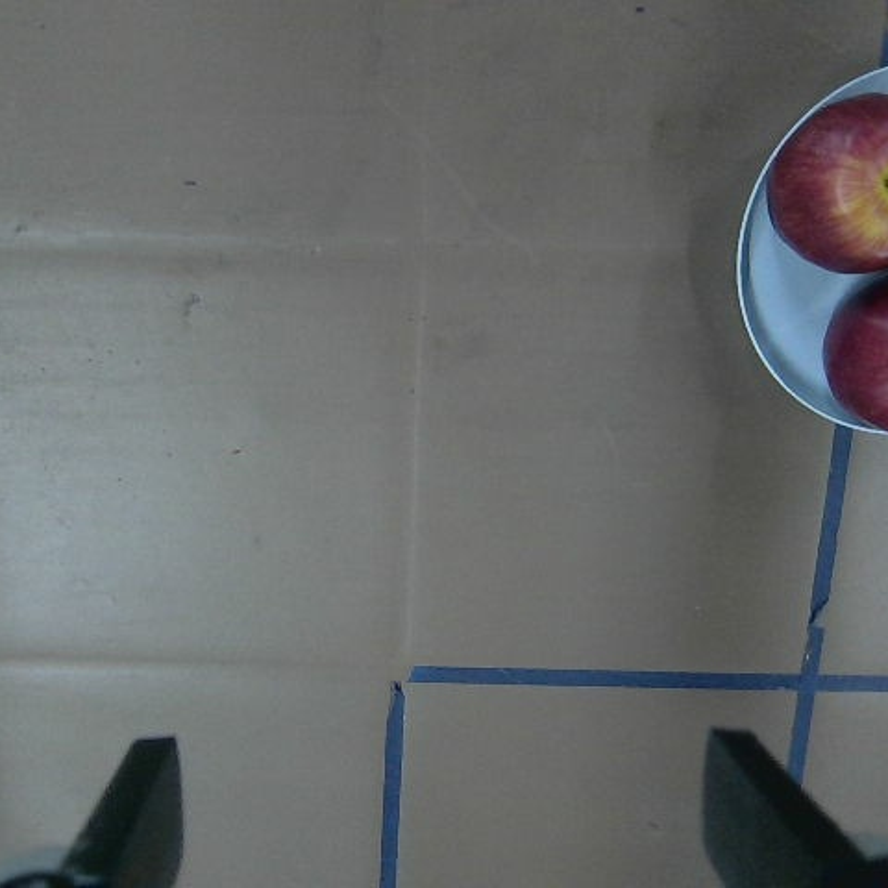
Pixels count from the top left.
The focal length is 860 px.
Q1. left/right distance from the fingertips to the apple at pixel (864,180)
Use centimetres. Reply in plain English.
A1. The lateral move that lines the hand up with the apple at pixel (864,180) is 19.9 cm right.

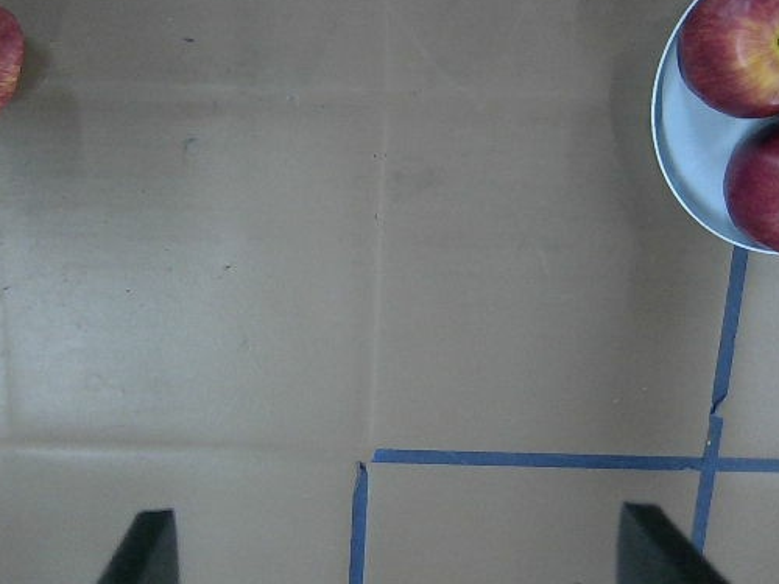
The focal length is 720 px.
Q2. left/right distance from the fingertips to the plate at pixel (695,137)
Use centimetres. Reply in plain English.
A2. The lateral move that lines the hand up with the plate at pixel (695,137) is 20.4 cm right.

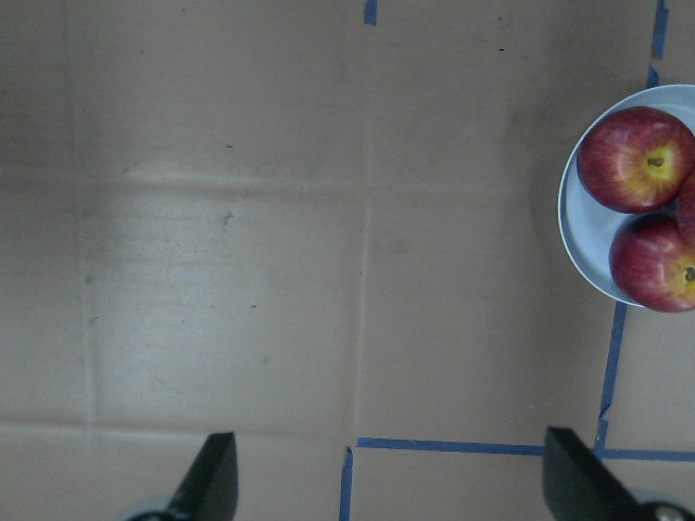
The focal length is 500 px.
Q3. left/right distance from the fingertips to the apple at pixel (635,157)
Use centimetres. Reply in plain English.
A3. The lateral move that lines the hand up with the apple at pixel (635,157) is 19.0 cm right.

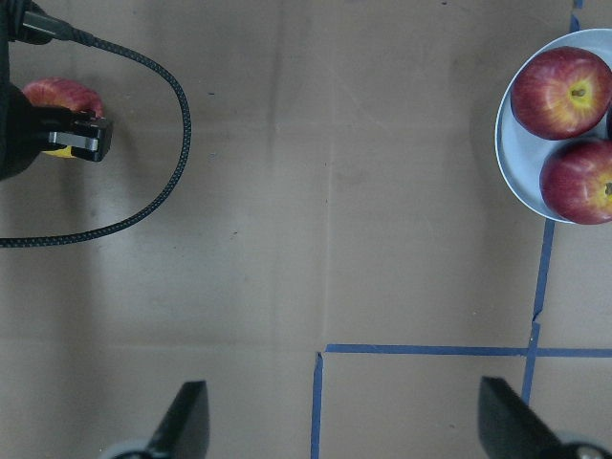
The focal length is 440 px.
Q4. left/right distance from the fingertips to the plate at pixel (521,150)
Use centimetres. Reply in plain English.
A4. The lateral move that lines the hand up with the plate at pixel (521,150) is 19.9 cm right.

